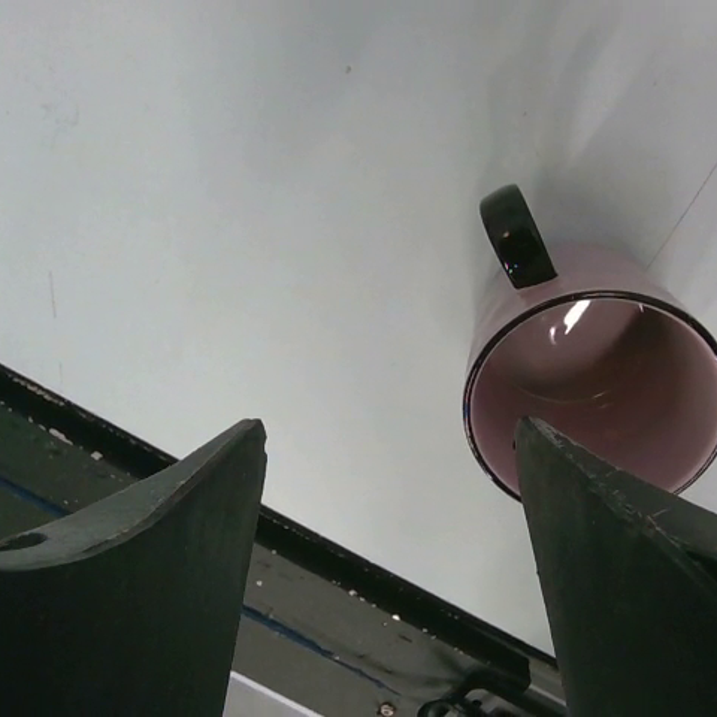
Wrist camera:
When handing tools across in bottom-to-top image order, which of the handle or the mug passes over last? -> The handle
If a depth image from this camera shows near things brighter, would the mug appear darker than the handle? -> Yes
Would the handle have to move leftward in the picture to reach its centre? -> Yes
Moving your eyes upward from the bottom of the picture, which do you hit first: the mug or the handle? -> The mug
